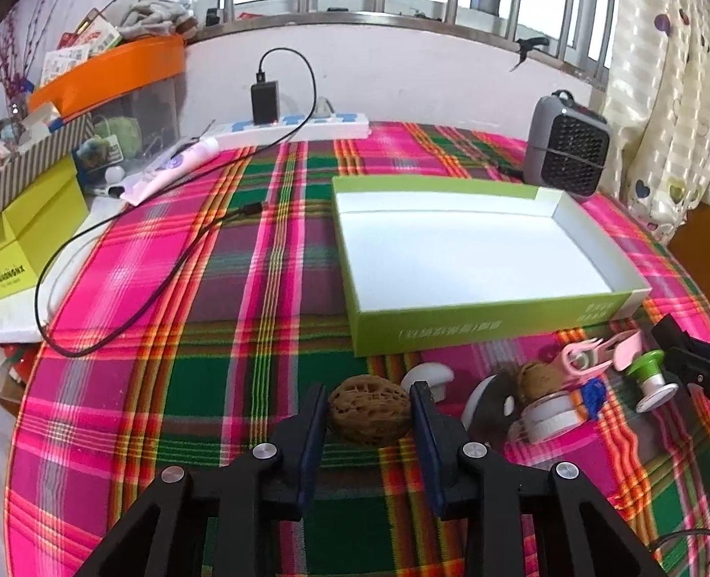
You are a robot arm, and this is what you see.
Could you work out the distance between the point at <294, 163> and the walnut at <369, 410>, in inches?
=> 12.9 inches
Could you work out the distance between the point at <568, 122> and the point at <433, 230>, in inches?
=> 9.3 inches
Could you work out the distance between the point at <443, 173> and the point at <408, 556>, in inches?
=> 14.3 inches
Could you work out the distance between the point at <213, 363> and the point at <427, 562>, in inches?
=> 5.8 inches
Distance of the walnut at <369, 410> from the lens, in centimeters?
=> 9.7 centimeters
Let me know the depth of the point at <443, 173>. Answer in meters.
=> 0.344 meters
